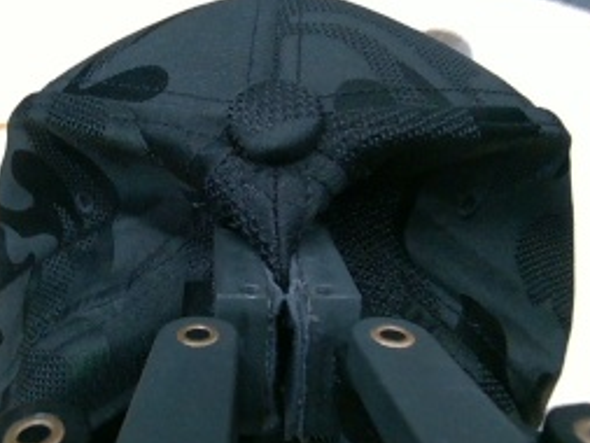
### what depth is point (x=239, y=227) at
Reply in plain English.
The depth of point (x=239, y=227) is 3.5 inches.

### Estimate the distance between the camera and the black camouflage cap at pixel (x=278, y=173). Reply in plain English.
From the lens, the black camouflage cap at pixel (x=278, y=173) is about 3.5 inches away.

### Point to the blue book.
There isn't a blue book in this view.

### does point (x=267, y=304) sit closer to the lens than point (x=516, y=24) does
Reply YES or NO.
YES

